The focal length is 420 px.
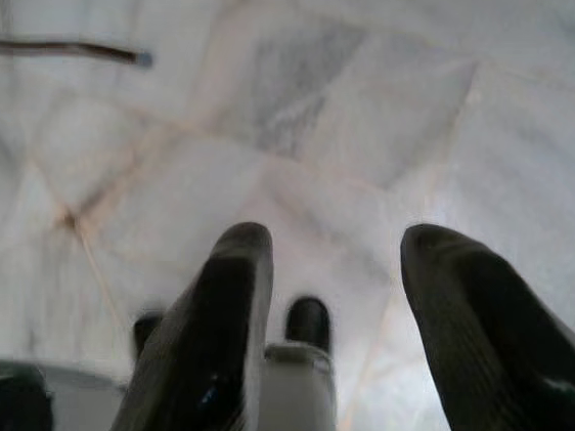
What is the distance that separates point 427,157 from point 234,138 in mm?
312

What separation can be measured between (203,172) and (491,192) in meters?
0.458

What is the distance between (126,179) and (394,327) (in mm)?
503

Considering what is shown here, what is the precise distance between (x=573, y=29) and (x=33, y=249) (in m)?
0.963

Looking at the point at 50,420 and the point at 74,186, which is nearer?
the point at 50,420

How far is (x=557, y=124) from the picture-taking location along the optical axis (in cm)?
62.5

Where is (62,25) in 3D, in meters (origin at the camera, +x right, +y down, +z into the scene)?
(-0.463, -0.392, 0.808)

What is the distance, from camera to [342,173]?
652 millimetres

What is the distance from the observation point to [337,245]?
64.1cm

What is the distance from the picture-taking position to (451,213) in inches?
24.74

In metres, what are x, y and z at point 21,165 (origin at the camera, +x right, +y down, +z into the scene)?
(-0.500, -0.094, 0.741)

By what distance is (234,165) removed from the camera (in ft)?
2.209

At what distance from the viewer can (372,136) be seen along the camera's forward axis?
653 mm

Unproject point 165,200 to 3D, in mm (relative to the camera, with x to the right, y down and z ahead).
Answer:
(-208, -26, 681)

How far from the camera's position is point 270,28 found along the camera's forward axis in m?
0.694

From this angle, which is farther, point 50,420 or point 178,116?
point 178,116

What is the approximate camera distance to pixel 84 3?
80.9 centimetres

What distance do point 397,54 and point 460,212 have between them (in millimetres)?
273

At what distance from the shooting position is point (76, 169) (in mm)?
714

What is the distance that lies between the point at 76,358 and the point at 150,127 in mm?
413

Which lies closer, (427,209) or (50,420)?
(50,420)
